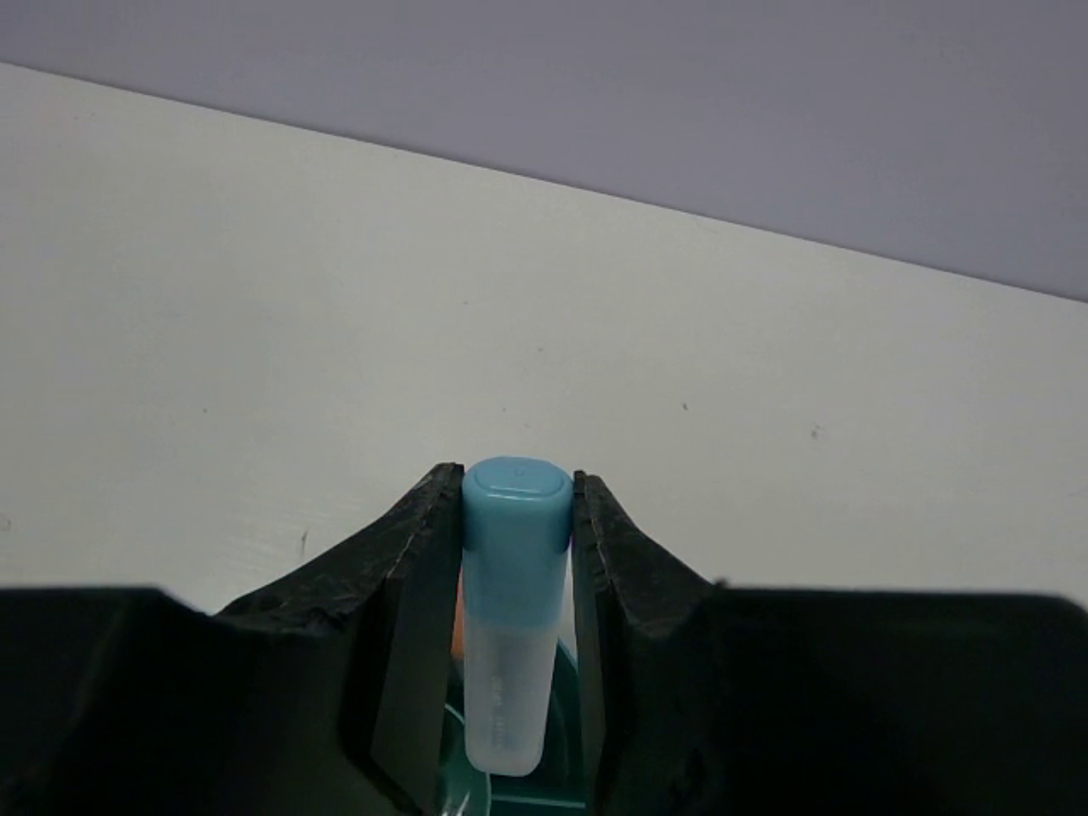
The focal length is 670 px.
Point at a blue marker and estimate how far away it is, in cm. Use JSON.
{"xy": [515, 500], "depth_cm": 13.6}
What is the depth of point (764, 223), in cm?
45.7
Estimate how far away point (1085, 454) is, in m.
0.424
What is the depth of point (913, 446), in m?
0.410
